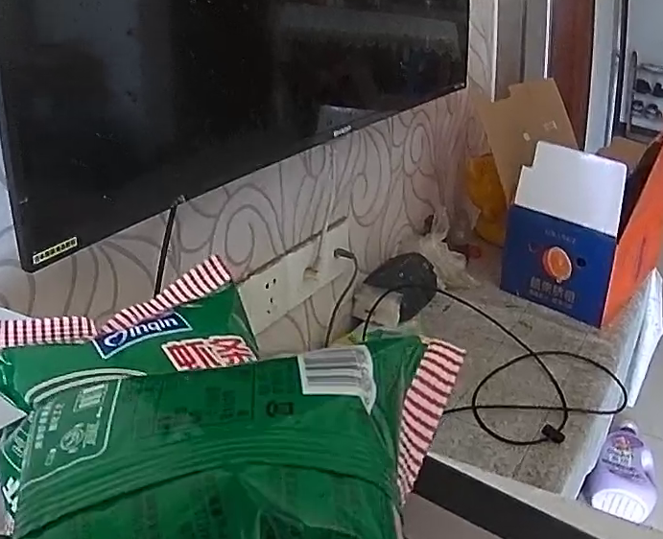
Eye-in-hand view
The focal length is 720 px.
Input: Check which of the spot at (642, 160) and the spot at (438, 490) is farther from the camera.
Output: The spot at (642, 160) is further away.
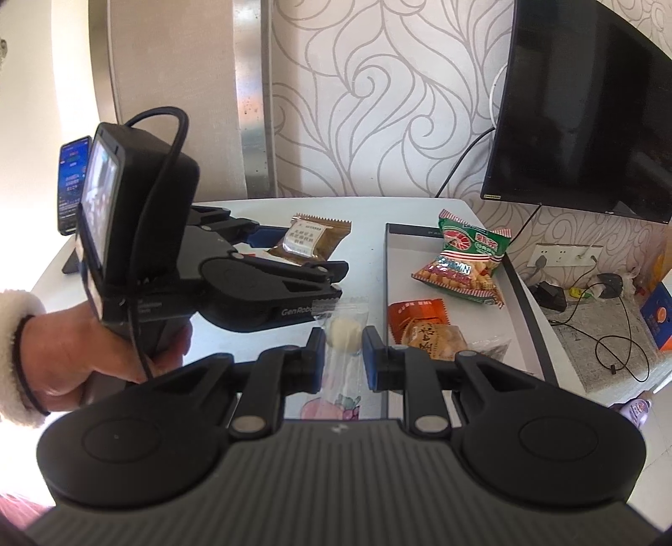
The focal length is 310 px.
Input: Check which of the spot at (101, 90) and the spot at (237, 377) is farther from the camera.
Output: The spot at (101, 90) is further away.
